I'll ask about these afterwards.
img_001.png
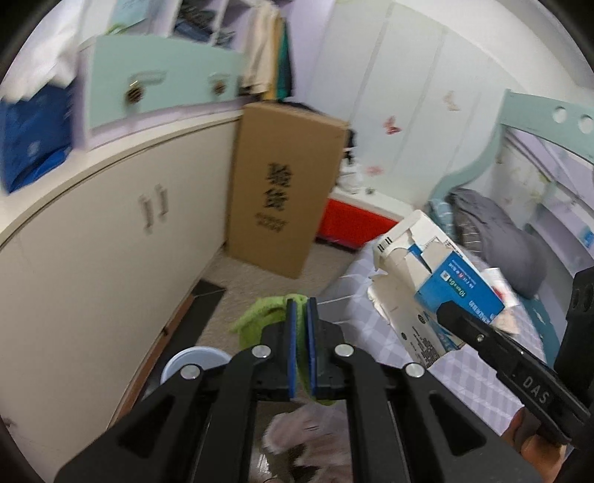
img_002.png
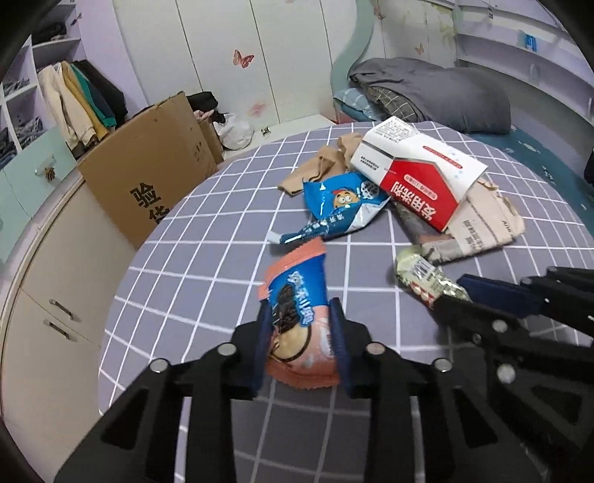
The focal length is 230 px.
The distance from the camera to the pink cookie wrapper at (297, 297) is 12.0 cm.
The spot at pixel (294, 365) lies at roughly 9.8 cm from the camera.
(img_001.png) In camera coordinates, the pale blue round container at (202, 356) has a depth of 59.7 cm.
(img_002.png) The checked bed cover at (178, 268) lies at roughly 18.5 cm from the camera.
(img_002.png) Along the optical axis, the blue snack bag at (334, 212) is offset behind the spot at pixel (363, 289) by 3.7 cm.
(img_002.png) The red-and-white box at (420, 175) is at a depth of 14.4 cm.
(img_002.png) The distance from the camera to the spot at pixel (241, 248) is 18.5 cm.
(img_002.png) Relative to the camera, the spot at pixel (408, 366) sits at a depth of 6.8 cm.
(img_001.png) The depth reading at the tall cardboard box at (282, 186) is 95.4 cm.
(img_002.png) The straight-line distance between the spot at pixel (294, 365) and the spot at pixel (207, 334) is 7.2 cm.
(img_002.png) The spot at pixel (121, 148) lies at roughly 53.4 cm from the camera.
